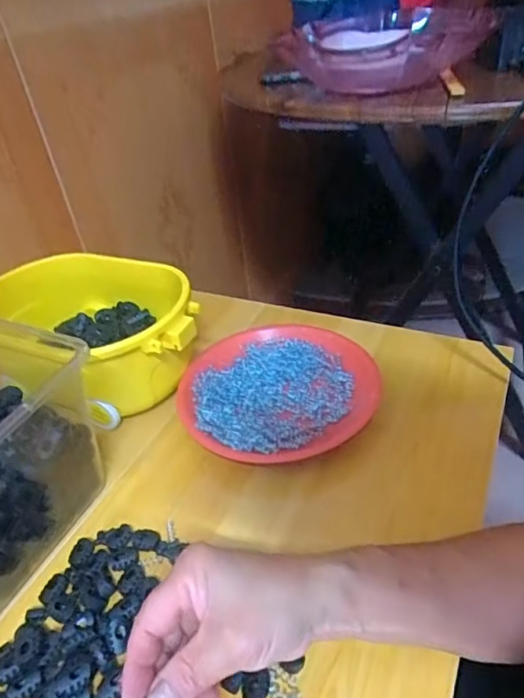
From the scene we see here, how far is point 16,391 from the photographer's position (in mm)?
433

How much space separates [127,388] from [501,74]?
586mm

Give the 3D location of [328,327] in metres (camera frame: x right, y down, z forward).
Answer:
(0.076, -0.025, 0.573)

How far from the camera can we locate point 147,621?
266mm

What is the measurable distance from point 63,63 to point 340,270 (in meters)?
0.682

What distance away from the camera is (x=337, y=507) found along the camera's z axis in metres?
0.438

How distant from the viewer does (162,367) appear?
1.617ft

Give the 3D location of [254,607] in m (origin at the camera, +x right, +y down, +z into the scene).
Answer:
(-0.004, 0.133, 0.259)

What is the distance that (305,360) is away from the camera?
53.5cm

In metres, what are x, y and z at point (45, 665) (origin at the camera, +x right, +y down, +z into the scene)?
(-0.141, 0.207, 0.328)

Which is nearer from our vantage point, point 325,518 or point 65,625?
point 65,625

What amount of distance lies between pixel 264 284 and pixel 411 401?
2.522 ft

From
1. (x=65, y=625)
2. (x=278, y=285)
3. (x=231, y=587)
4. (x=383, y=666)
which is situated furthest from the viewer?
(x=278, y=285)

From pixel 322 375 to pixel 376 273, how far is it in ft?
2.222

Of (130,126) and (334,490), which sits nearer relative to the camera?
(334,490)

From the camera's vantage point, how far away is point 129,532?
1.319 ft

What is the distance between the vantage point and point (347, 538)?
425mm

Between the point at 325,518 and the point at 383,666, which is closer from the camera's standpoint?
the point at 383,666

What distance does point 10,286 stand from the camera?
2.002 ft

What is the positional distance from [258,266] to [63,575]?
91.1 centimetres

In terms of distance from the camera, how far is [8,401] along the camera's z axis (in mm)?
423

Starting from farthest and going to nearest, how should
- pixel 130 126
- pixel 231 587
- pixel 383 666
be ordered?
1. pixel 130 126
2. pixel 383 666
3. pixel 231 587

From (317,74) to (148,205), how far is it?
41.2 centimetres
